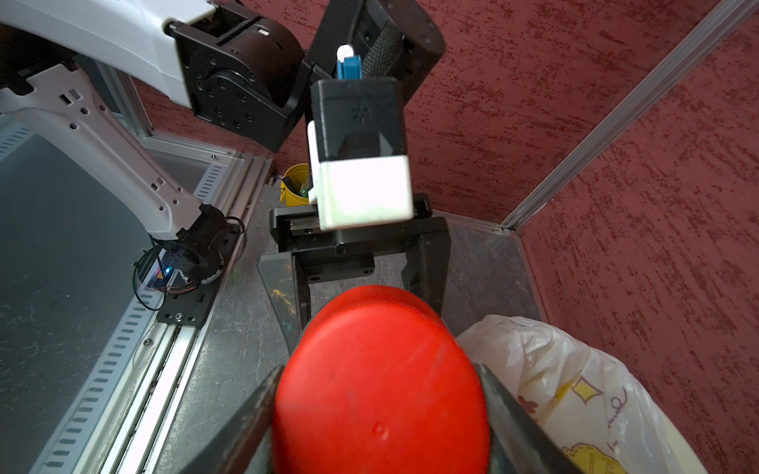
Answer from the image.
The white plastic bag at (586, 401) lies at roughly 258 mm from the camera.
